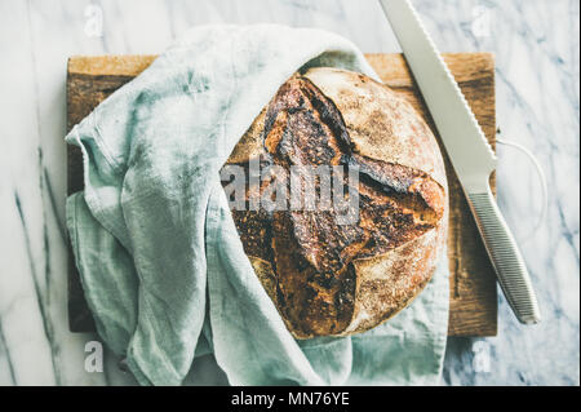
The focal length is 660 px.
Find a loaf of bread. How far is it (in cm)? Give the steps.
Pixel: (385, 189)
Endpoints: (341, 70), (346, 333)
Span in the image = sqrt((346 - 341)^2 + (333 - 70)^2) = 263 px
Physical span: about 21.3 cm
Depth = focal length * physical span / span in the image = 660 * 21.3 / 263 = 53.5 cm
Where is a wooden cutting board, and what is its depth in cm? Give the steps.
Pixel: (400, 80)
Endpoints: (67, 111), (493, 189)
Span in the image = sqrt((493 - 67)^2 + (189 - 111)^2) = 433 px
Physical span: about 42.5 cm
Depth = focal length * physical span / span in the image = 660 * 42.5 / 433 = 64.8 cm
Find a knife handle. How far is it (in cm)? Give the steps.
Pixel: (505, 256)
Endpoints: (478, 193), (532, 323)
Span in the image = sqrt((532 - 478)^2 + (323 - 193)^2) = 141 px
Physical span: about 13.4 cm
Depth = focal length * physical span / span in the image = 660 * 13.4 / 141 = 62.7 cm
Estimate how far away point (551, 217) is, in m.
0.698
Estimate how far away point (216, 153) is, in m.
0.533
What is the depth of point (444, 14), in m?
0.685
